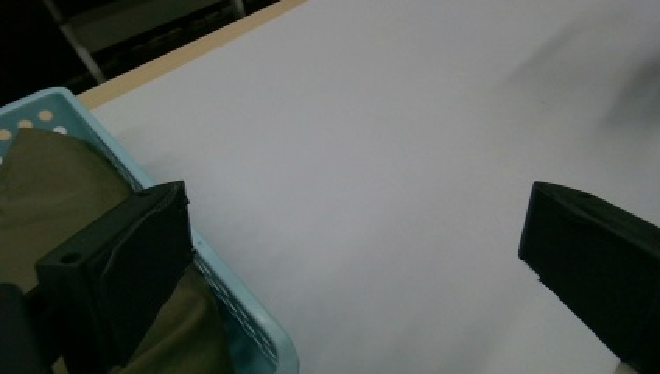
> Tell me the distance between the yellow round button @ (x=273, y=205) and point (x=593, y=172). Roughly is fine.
no yellow round button in view
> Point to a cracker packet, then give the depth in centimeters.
not found
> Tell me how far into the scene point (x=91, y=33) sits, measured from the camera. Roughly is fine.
about 136 centimetres
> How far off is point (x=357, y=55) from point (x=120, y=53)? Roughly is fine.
about 185 centimetres
